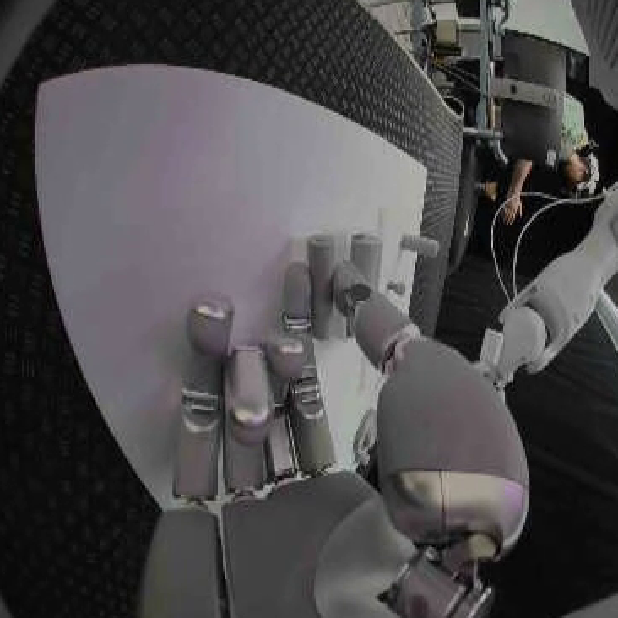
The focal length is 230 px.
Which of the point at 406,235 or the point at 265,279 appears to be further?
the point at 406,235

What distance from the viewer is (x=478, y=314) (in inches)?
50.05

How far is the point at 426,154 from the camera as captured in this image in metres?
0.28

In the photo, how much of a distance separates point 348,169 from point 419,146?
184 millimetres

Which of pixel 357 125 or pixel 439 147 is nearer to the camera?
pixel 357 125

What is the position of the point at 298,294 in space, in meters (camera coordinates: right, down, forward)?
(-0.006, -0.006, 0.124)

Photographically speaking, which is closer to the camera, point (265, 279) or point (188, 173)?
point (188, 173)

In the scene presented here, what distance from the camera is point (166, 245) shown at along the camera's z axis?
0.08 meters

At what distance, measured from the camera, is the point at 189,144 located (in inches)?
3.10

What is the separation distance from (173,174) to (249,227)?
4.1 cm

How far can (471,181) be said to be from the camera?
39.95 inches

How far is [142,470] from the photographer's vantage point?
0.276ft

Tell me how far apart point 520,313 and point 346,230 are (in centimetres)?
36.3

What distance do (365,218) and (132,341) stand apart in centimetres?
17.4

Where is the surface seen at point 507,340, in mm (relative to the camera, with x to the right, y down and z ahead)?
(348, 35, 302)

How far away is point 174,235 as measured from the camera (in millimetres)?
83

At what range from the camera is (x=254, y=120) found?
9.6 centimetres
